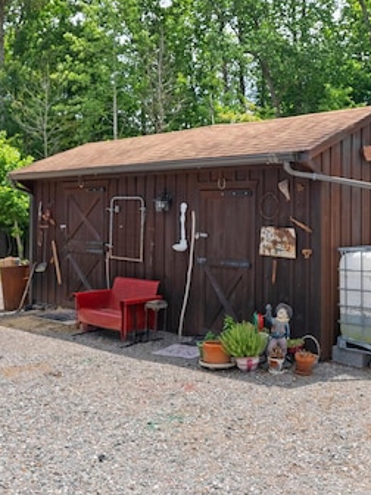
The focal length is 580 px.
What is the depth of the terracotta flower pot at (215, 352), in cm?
639.8
